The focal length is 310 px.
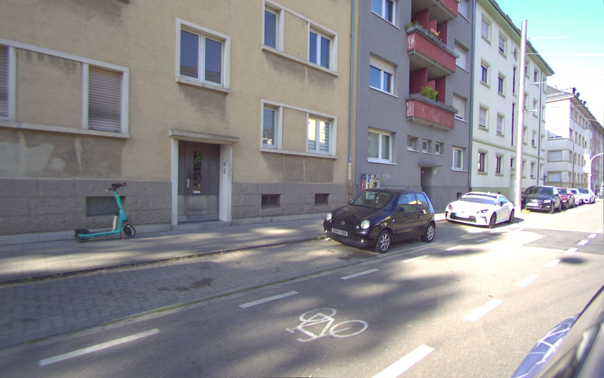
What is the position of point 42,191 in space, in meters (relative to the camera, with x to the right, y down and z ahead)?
(-5.27, 0.12, 6.44)

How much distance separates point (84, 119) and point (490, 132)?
83.4 ft

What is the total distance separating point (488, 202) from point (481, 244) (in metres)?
5.05

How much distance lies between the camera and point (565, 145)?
148 feet

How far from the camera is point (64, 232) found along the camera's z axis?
22.0 feet

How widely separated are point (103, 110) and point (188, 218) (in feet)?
11.0

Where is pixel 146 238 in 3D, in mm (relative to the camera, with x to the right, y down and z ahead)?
(-3449, 1154, 7103)

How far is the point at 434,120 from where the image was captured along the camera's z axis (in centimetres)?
1668

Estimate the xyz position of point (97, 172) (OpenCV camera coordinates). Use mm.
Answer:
(-4557, -290, 7115)

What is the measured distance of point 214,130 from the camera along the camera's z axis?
898cm

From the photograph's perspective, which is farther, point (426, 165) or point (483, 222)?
point (426, 165)

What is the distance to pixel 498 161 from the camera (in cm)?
2442

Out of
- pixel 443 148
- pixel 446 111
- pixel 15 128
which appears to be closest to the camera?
pixel 15 128

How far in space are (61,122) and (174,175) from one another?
8.52 feet

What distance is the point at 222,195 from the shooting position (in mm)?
9400

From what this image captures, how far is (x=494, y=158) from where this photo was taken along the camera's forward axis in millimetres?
23877

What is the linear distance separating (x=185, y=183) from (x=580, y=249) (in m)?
10.3

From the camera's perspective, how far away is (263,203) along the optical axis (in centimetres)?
1022

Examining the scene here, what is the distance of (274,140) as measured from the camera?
10.6 meters

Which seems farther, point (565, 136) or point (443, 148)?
point (565, 136)

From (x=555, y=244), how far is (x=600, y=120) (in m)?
74.8

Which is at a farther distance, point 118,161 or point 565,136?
point 565,136

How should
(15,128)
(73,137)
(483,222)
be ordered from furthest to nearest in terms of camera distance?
(483,222), (73,137), (15,128)
